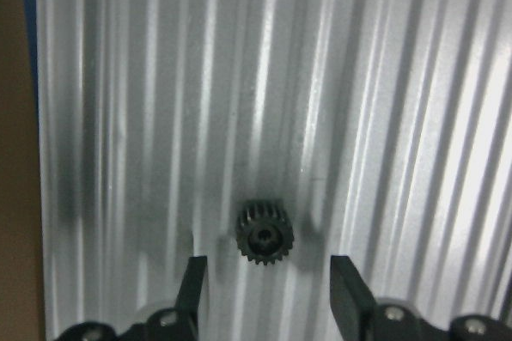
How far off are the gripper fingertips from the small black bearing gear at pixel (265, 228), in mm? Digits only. 26
